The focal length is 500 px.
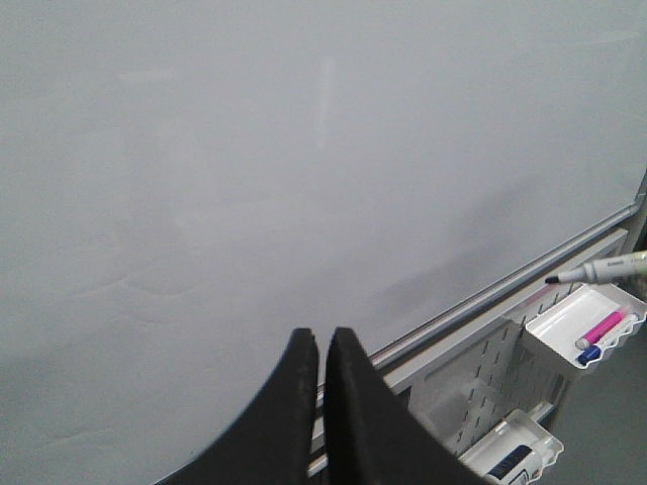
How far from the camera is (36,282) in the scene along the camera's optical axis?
21.4 cm

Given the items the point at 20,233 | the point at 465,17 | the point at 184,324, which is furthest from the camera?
the point at 465,17

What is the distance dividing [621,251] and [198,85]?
735 millimetres

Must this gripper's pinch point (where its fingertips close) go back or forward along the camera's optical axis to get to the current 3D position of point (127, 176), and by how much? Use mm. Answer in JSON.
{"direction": "forward", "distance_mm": 102}

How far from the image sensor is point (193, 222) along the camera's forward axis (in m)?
0.251

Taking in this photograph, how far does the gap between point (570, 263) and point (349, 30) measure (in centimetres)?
51.8

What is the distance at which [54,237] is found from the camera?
21.1 cm

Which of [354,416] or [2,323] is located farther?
[2,323]

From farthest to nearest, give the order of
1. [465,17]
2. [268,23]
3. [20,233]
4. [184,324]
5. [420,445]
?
[465,17] > [184,324] > [268,23] > [20,233] > [420,445]

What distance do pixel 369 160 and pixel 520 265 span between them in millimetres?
305

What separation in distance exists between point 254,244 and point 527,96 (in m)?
0.255

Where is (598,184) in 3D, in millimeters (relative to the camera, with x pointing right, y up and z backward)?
(315, 44, -576)

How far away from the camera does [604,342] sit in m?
0.654

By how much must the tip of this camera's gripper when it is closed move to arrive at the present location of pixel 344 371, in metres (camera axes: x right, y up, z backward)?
(0.004, 0.006, 0.025)

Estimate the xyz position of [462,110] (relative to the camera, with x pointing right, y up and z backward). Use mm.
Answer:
(97, 78, -350)

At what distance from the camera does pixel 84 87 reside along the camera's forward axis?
0.193m

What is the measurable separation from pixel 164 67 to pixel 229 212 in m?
0.082

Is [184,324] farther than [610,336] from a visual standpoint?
No

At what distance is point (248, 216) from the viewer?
10.64 inches

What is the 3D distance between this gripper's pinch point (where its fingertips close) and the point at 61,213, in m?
0.147

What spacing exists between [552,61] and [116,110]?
1.102 feet

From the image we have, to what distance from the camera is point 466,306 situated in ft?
1.620

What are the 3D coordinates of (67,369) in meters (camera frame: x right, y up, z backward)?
(-0.123, -0.070, -0.241)

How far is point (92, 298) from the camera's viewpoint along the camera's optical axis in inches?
9.19

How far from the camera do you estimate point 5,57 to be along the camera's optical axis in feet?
0.568

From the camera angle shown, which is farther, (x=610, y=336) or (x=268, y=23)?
(x=610, y=336)

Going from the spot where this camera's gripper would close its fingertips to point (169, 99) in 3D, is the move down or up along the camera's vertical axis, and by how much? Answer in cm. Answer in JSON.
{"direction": "up", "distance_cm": 8.6}
